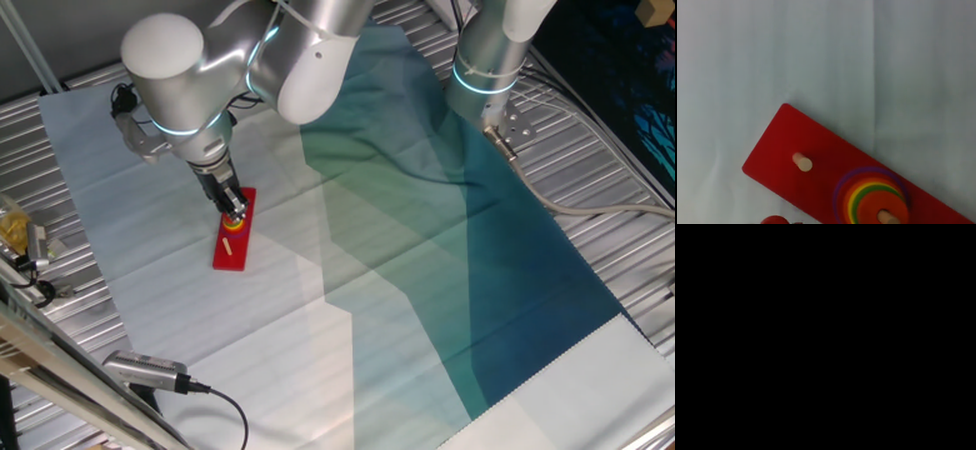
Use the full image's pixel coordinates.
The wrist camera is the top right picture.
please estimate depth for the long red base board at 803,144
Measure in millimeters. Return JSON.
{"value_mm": 280}
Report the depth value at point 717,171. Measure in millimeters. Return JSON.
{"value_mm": 279}
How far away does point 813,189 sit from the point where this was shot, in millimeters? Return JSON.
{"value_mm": 279}
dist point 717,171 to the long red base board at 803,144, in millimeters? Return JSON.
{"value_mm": 66}
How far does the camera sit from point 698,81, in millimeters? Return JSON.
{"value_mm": 280}
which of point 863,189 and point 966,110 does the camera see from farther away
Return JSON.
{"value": "point 966,110"}
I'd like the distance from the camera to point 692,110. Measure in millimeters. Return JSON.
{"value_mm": 278}
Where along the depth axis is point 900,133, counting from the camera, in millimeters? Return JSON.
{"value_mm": 300}
